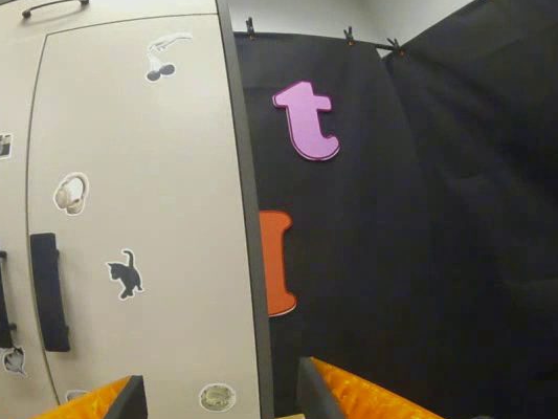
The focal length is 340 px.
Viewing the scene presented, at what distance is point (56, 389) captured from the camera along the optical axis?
0.272 m

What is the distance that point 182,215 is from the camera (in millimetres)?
356

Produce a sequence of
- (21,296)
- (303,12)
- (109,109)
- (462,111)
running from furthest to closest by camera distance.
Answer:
(303,12) → (462,111) → (109,109) → (21,296)

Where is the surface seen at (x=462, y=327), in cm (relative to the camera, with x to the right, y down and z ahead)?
(62.9, 41.6, 93.3)

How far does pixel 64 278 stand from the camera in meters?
0.301

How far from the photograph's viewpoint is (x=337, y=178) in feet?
3.345

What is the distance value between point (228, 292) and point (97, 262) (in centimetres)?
15.0

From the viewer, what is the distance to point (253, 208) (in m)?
0.388

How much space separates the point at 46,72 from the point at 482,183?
3.654 feet

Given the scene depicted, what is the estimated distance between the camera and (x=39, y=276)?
268 mm

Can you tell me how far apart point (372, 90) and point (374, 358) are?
1.028m

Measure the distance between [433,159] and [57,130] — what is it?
42.83 inches

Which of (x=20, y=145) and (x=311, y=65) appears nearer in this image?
(x=20, y=145)

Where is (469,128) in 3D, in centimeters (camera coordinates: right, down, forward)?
(63.2, -29.9, 94.1)

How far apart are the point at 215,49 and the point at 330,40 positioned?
92.5 centimetres

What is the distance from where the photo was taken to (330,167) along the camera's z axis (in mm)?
1020

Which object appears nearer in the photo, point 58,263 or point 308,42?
point 58,263

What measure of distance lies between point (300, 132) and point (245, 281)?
0.744 meters

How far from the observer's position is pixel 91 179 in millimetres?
330

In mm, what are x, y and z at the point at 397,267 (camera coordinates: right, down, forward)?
(387, 203, 1023)

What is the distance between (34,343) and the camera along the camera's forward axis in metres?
0.275

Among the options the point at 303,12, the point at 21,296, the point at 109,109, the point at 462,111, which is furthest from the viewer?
the point at 303,12

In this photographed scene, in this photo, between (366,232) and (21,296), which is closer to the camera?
(21,296)
